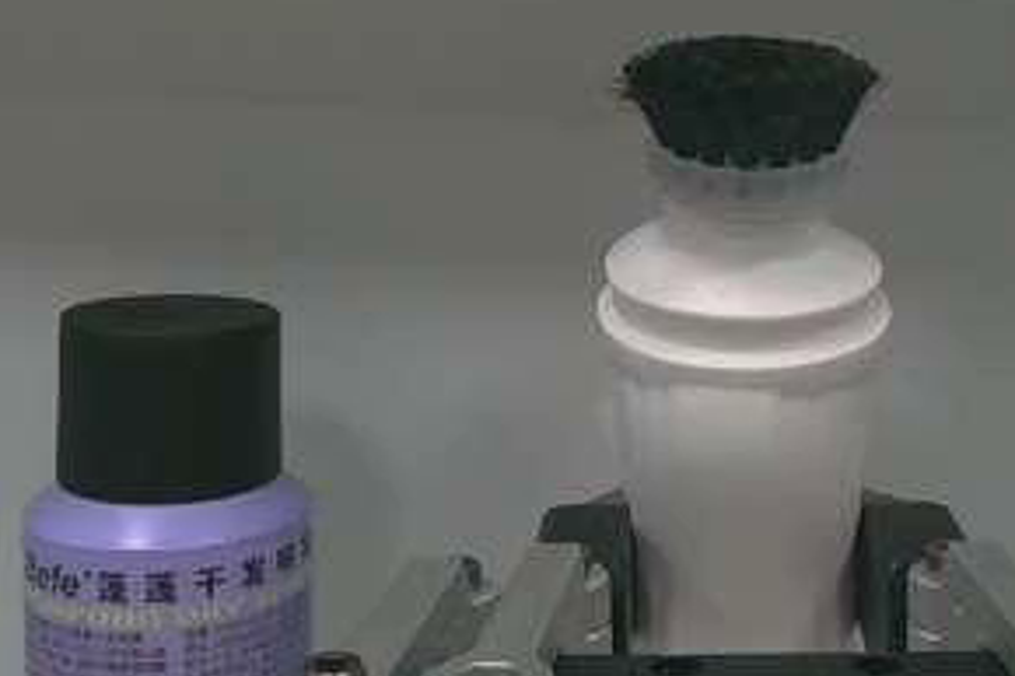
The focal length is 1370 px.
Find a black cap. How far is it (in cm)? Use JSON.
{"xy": [173, 373], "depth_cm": 20.6}
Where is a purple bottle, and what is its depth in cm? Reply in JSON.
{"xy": [166, 541], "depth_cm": 20.4}
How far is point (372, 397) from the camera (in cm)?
26.1
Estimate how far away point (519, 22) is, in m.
0.25
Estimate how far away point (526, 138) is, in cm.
25.6
